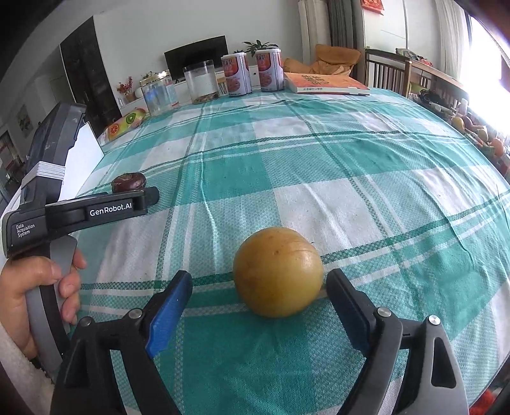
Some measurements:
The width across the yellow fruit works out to 4.5 centimeters.
